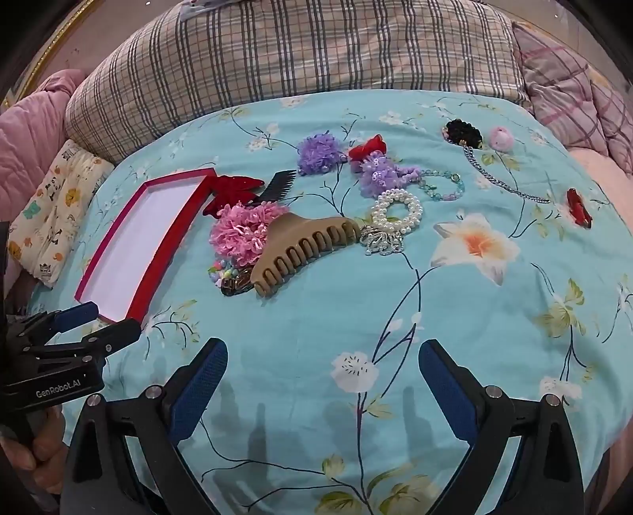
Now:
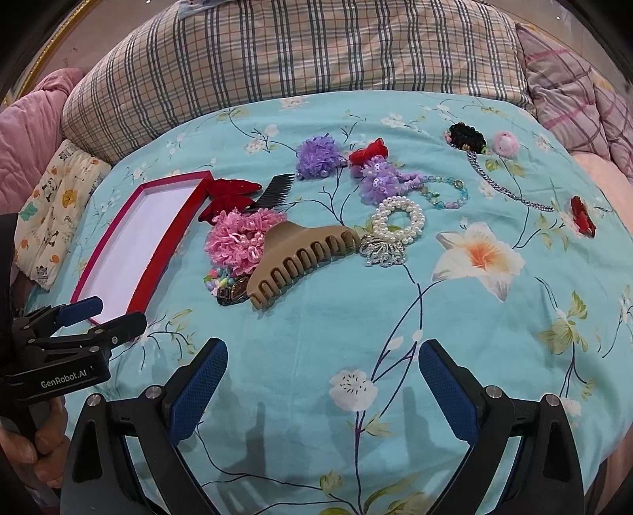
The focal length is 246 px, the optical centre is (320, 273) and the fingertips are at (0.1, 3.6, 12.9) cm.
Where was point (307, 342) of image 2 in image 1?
[309, 327]
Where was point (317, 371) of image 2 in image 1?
[318, 354]
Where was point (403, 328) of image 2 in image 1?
[402, 311]
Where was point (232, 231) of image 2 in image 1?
[236, 223]
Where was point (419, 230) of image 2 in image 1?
[417, 220]
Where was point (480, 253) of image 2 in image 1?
[476, 241]
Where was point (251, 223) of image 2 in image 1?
[254, 216]
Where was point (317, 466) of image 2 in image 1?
[319, 449]
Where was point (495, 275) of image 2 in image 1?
[491, 261]
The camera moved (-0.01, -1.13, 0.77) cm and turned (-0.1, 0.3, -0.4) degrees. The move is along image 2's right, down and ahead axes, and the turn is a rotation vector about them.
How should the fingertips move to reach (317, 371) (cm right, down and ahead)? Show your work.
Same point in image 1: (318, 354)
Lens distortion: too large to triangulate
Depth: about 16.8 cm
Right of the camera: about -0.3 cm
Down from the camera: about 7.1 cm
Offset = (right, down, depth) - fingertips = (-0.3, 7.1, 16.8) - (0.1, 3.6, 12.9) = (-0.4, 3.5, 3.9) cm
Between the fingers? no
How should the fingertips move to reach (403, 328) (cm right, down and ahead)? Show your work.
Same point in image 1: (402, 311)
Lens distortion: too large to triangulate
Depth: about 16.7 cm
Right of the camera: about 5.9 cm
Down from the camera: about 4.0 cm
Offset = (right, down, depth) - fingertips = (5.9, 4.0, 16.7) - (0.1, 3.6, 12.9) = (5.8, 0.4, 3.8) cm
Between the fingers? no
